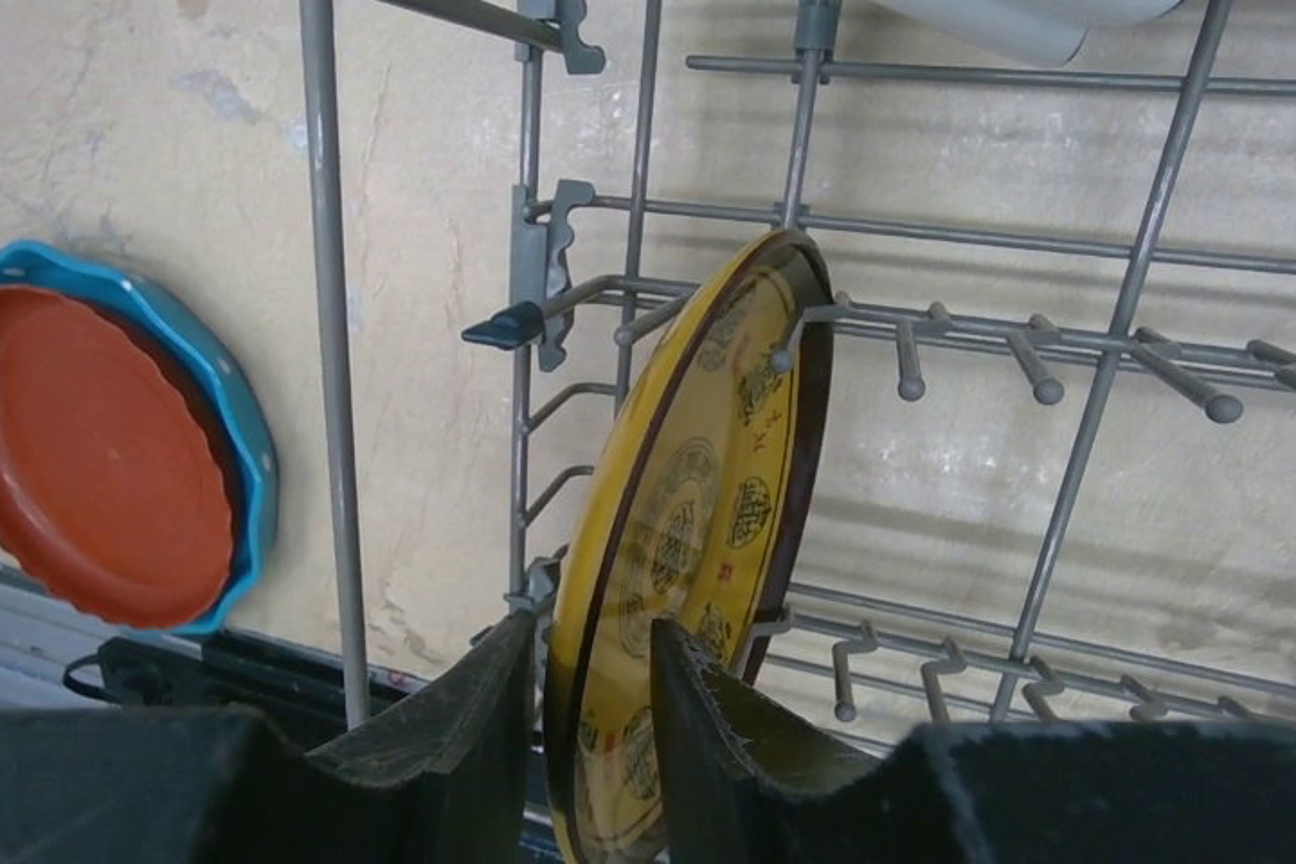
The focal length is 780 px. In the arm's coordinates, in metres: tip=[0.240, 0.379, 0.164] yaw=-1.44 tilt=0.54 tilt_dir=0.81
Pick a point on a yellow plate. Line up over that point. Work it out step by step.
Yellow plate: at (684, 548)
Where the gripper would land: (617, 591)
Gap right in the image ≈ 0.004 m
Gap up in the image ≈ -0.007 m (as if seen from straight overhead; perspective puts the point's pixel above the landing spot)
Image right, in the arm's axes = (cos(yaw), sin(yaw)) = (cos(-1.44), sin(-1.44)) = (0.130, -0.991)
Image up, in the arm's axes = (-sin(yaw), cos(yaw)) = (0.991, 0.130)
Move = gap right × image right + gap up × image up = 0.004 × (0.130, -0.991) + (-0.007) × (0.991, 0.130) = (-0.006, -0.005) m
Goal = tip + move = (0.240, 0.379) + (-0.006, -0.005) = (0.234, 0.374) m
Length of the move = √((-0.006)² + (-0.005)²) = 0.008 m
Lined up before moving (within 0.02 m)? 0.008 < 0.02, so yes
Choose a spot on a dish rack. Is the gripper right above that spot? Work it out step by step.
Dish rack: at (526, 328)
Where the gripper would land: (617, 591)
Gap right in the image ≈ -0.027 m
Gap up in the image ≈ 0.051 m
Image right, in the arm's axes = (cos(yaw), sin(yaw)) = (cos(-1.44), sin(-1.44)) = (0.130, -0.991)
Image up, in the arm's axes = (-sin(yaw), cos(yaw)) = (0.991, 0.130)
Move = gap right × image right + gap up × image up = -0.027 × (0.130, -0.991) + 0.051 × (0.991, 0.130) = (0.047, 0.033) m
Goal = tip + move = (0.240, 0.379) + (0.047, 0.033) = (0.287, 0.412) m
Length of the move = √(0.047² + 0.033²) = 0.057 m
Lined up (within 0.02 m)? 0.057 ≥ 0.02, so no
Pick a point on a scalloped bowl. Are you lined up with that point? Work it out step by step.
Scalloped bowl: at (27, 261)
Where the gripper would land: (617, 591)
Gap right in the image ≈ -0.304 m
Gap up in the image ≈ 0.049 m
Image right, in the arm's axes = (cos(yaw), sin(yaw)) = (cos(-1.44), sin(-1.44)) = (0.130, -0.991)
Image up, in the arm's axes = (-sin(yaw), cos(yaw)) = (0.991, 0.130)
Move = gap right × image right + gap up × image up = -0.304 × (0.130, -0.991) + 0.049 × (0.991, 0.130) = (0.009, 0.308) m
Goal = tip + move = (0.240, 0.379) + (0.009, 0.308) = (0.249, 0.687) m
Length of the move = √(0.009² + 0.308²) = 0.308 m
Lined up (within 0.02 m)? 0.308 ≥ 0.02, so no
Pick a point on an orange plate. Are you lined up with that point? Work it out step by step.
Orange plate: at (85, 440)
Where the gripper would land: (617, 591)
Gap right in the image ≈ -0.317 m
Gap up in the image ≈ -0.039 m (as if seen from straight overhead; perspective puts the point's pixel above the landing spot)
Image right, in the arm's axes = (cos(yaw), sin(yaw)) = (cos(-1.44), sin(-1.44)) = (0.130, -0.991)
Image up, in the arm's axes = (-sin(yaw), cos(yaw)) = (0.991, 0.130)
Move = gap right × image right + gap up × image up = -0.317 × (0.130, -0.991) + (-0.039) × (0.991, 0.130) = (-0.080, 0.309) m
Goal = tip + move = (0.240, 0.379) + (-0.080, 0.309) = (0.160, 0.688) m
Length of the move = √((-0.080)² + 0.309²) = 0.319 m
Lined up (within 0.02 m)? 0.319 ≥ 0.02, so no
